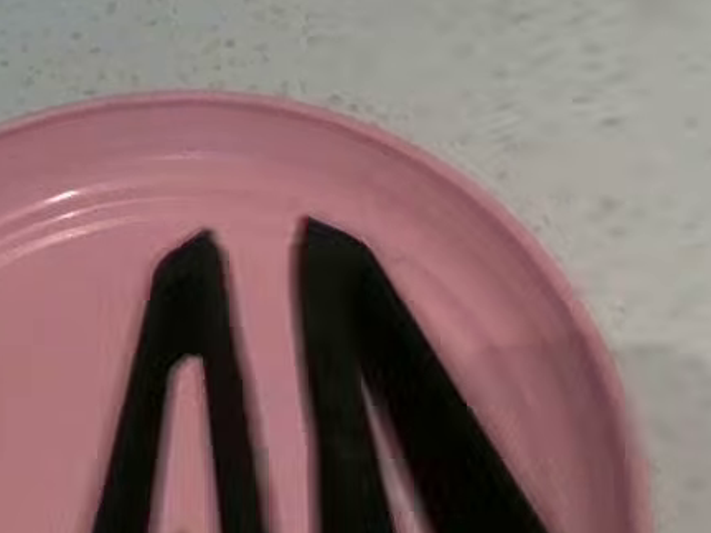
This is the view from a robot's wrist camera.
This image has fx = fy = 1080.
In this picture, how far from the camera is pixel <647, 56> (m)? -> 0.285 meters.
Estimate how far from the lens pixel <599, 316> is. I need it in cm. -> 24.5 centimeters.
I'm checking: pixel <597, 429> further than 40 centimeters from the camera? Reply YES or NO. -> NO.
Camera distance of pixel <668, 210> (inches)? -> 10.2 inches.
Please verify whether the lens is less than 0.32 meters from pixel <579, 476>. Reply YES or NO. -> YES.
